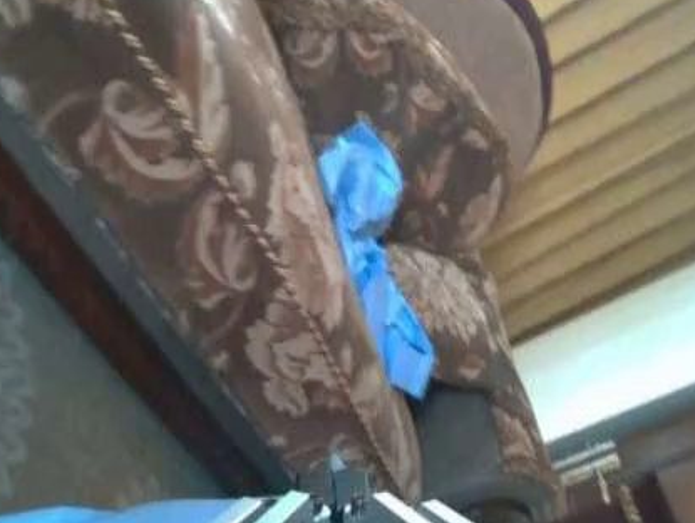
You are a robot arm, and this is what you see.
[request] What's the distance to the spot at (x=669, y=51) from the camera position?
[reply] 99 inches.
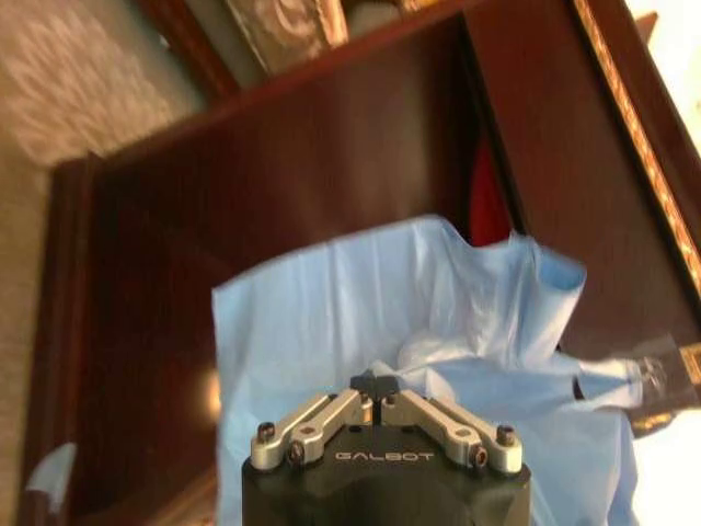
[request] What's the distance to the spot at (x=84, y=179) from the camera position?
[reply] 21 inches.
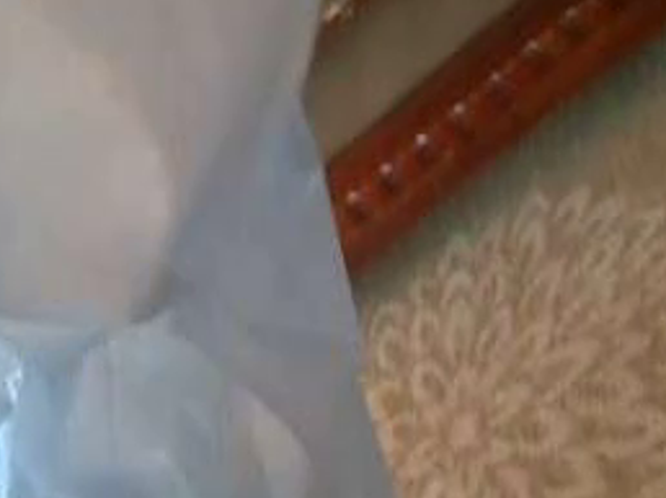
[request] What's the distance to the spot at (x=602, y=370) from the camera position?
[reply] 26 inches.
